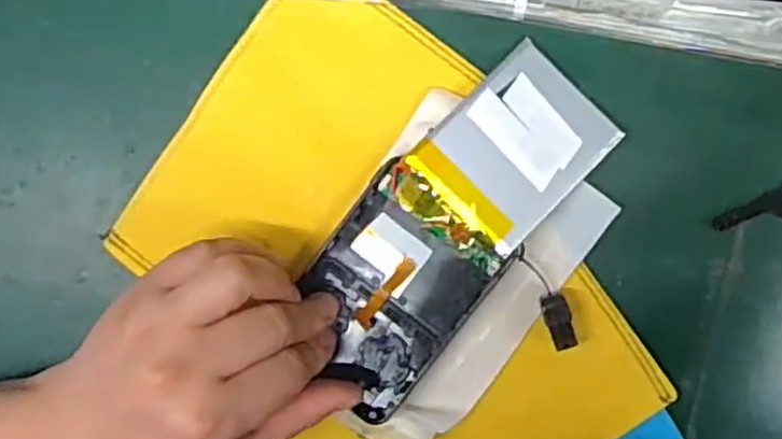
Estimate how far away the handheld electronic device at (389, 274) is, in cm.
34.7
